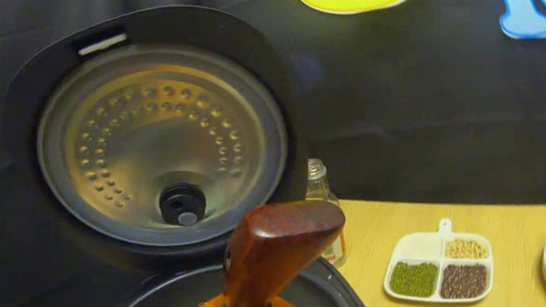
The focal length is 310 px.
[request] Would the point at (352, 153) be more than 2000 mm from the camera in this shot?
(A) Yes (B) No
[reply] (B)
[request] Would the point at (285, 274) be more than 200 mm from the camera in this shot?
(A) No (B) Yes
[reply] (A)
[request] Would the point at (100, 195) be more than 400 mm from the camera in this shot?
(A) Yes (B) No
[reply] (B)
